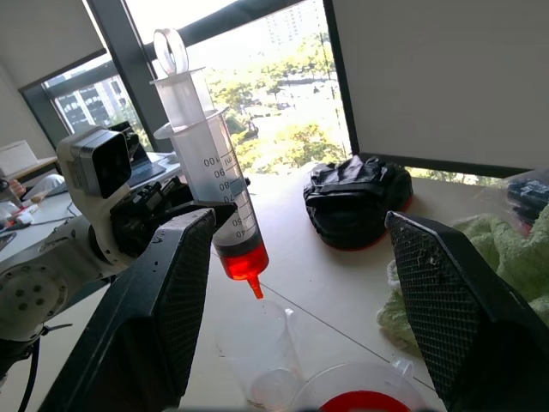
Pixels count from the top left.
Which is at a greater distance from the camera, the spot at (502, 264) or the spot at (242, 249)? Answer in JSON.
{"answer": "spot at (502, 264)"}

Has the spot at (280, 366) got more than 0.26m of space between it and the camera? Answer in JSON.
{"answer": true}

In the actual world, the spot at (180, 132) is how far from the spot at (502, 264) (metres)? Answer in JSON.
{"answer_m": 0.342}

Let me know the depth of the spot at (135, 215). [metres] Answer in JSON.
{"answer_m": 0.261}

